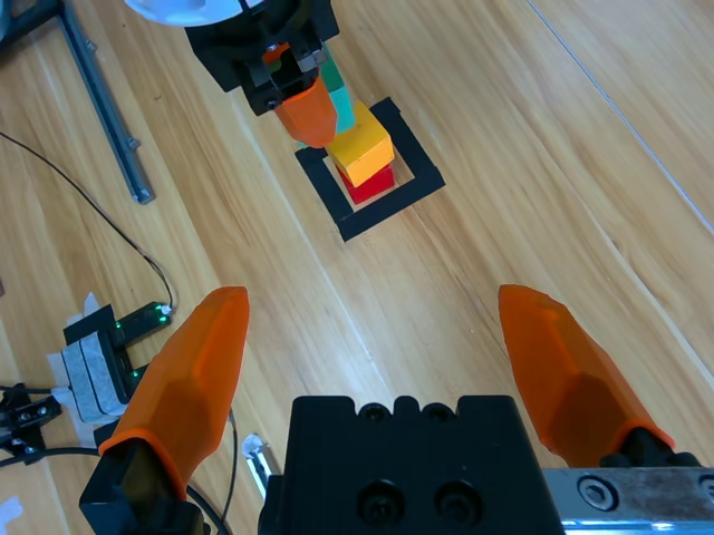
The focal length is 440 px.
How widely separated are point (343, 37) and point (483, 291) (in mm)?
280

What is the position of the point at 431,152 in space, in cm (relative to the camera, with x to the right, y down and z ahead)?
(6.6, -11.1, 38.9)

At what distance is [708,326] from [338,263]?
293 millimetres

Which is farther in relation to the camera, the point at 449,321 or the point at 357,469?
the point at 449,321

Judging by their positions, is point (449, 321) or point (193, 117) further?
point (193, 117)

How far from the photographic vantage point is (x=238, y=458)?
37.2 cm

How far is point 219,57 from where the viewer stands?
19.7 centimetres

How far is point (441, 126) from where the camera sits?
0.391 metres

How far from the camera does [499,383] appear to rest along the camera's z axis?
1.139 feet

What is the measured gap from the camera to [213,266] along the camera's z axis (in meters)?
0.407

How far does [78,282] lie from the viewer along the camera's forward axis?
0.429 metres

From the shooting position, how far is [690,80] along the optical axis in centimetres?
36.0

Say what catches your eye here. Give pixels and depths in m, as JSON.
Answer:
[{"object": "metal rail", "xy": [106, 112], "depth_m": 0.440}]

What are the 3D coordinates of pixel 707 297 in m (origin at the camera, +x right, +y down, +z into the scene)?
(0.269, 0.016, 0.331)

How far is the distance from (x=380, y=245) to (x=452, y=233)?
0.203 feet

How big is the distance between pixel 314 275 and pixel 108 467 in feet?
1.026

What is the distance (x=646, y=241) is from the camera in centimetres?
34.5

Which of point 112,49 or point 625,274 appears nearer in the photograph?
point 625,274
